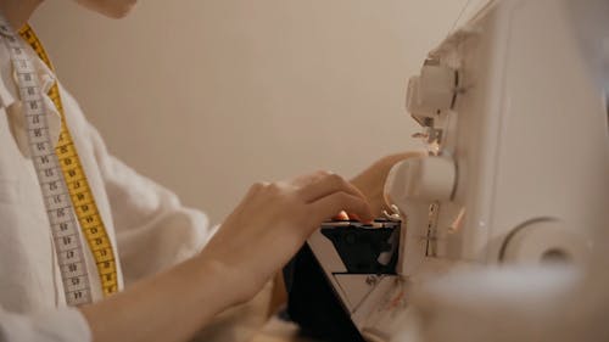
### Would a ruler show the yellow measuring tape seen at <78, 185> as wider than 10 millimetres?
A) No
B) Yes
B)

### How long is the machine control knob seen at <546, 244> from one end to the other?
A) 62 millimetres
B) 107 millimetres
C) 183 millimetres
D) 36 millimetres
A)

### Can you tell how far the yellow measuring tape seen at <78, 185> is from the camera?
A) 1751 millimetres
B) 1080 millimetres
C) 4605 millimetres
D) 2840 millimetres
B)

